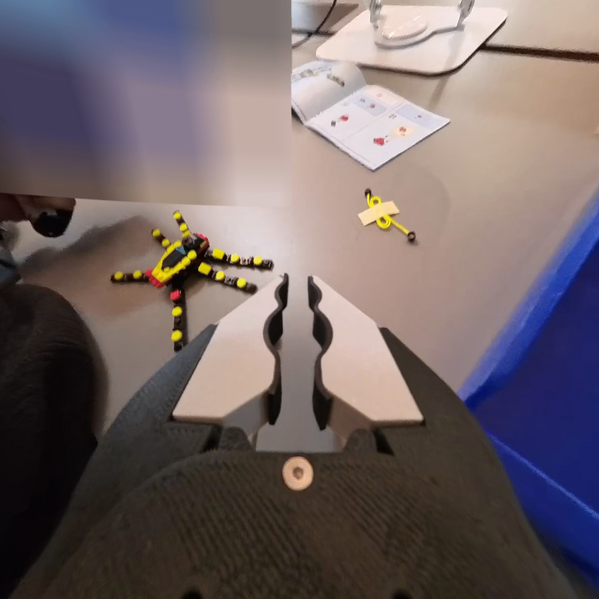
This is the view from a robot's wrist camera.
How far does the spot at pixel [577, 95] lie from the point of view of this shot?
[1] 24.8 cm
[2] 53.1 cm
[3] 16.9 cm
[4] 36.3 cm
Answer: 1
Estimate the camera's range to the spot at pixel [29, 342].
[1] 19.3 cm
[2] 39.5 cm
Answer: 1
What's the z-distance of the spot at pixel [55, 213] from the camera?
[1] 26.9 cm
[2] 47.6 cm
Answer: 1
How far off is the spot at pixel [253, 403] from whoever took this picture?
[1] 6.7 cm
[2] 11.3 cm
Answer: 1
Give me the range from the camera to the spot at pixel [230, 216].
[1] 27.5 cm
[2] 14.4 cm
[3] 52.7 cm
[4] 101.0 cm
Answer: 1
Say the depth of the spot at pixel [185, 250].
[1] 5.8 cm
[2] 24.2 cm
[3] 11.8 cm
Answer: 2
